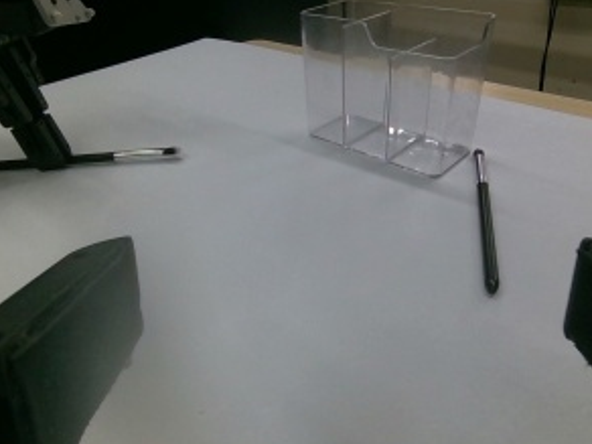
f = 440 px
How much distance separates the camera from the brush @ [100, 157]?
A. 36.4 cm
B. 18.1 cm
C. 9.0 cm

A. 36.4 cm

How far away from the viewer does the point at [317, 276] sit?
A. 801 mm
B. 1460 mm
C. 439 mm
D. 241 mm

D. 241 mm

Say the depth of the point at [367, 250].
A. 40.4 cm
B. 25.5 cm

B. 25.5 cm

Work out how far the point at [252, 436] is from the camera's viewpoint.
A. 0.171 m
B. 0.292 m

A. 0.171 m

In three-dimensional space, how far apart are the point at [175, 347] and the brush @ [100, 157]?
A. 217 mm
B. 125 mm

A. 217 mm

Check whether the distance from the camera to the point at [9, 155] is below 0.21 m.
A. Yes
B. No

B. No

